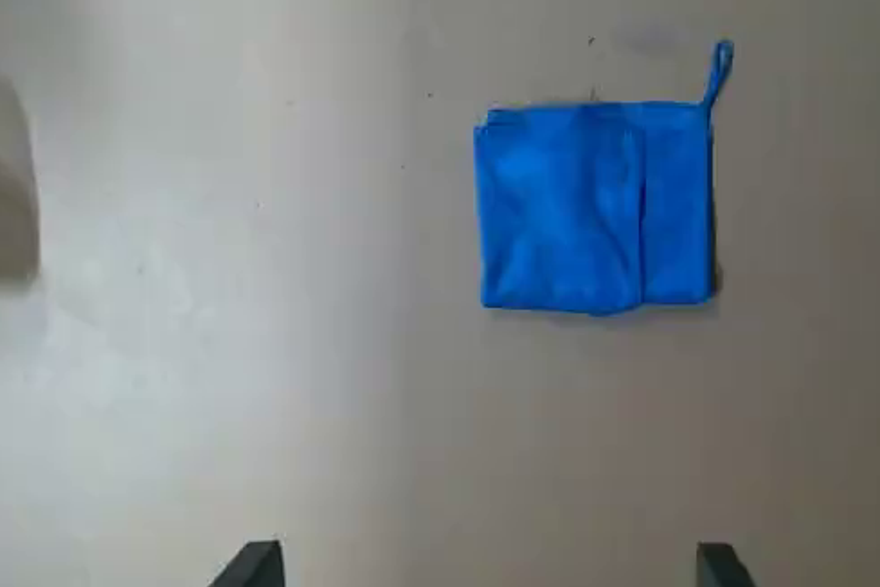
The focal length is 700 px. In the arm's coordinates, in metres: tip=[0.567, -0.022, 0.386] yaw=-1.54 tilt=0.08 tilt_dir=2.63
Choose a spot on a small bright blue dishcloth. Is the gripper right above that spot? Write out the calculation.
Small bright blue dishcloth: at (592, 193)
Going straight down, the gripper lands at: (543, 288)
Error right in the image ≈ 0.036 m
Error up in the image ≈ 0.070 m
Image right, in the arm's axes = (cos(yaw), sin(yaw)) = (cos(-1.54), sin(-1.54)) = (0.031, -1.000)
Image up, in the arm's axes = (-sin(yaw), cos(yaw)) = (1.000, 0.031)
Move = error right × image right + error up × image up = 0.036 × (0.031, -1.000) + 0.070 × (1.000, 0.031) = (0.071, -0.034) m
New position = tip + move = (0.567, -0.022) + (0.071, -0.034) = (0.638, -0.056) m
Length of the move = √(0.071² + (-0.034)²) = 0.079 m
Lined up (within 0.02 m)? 0.079 ≥ 0.02, so no
